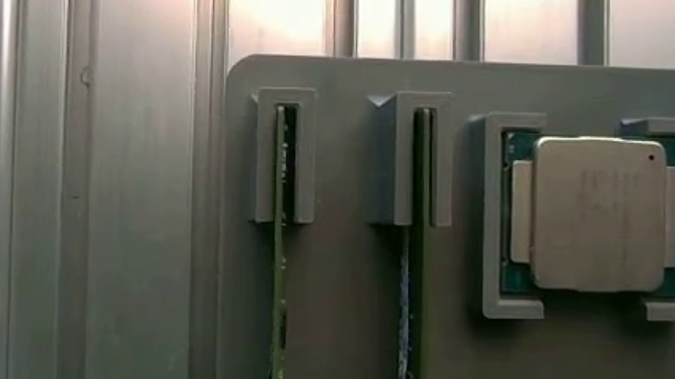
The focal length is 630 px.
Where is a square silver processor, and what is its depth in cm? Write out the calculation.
Position in the image: (597, 230)
Edge pixels: (592, 138), (592, 290)
Span in pixels = 290 - 138 = 152 px
Physical span ~ 4.2 cm
Distance = focal length * physical span / span in pixels = 630 * 4.2 / 152 = 17.4 cm
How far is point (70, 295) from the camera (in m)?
0.189
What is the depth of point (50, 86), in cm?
19.1
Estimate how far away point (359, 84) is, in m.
0.187
